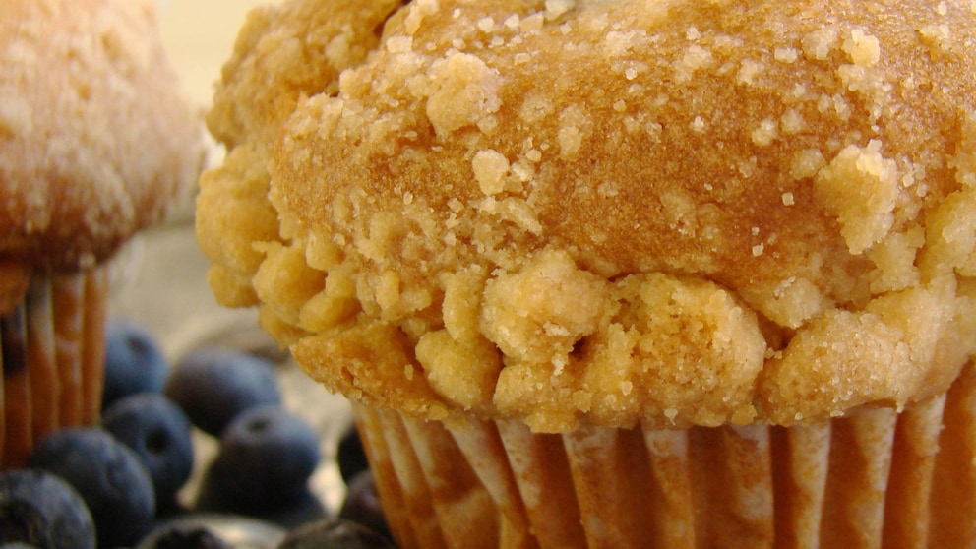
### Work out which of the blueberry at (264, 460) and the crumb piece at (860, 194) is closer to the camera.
the crumb piece

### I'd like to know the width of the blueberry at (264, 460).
0.015 meters

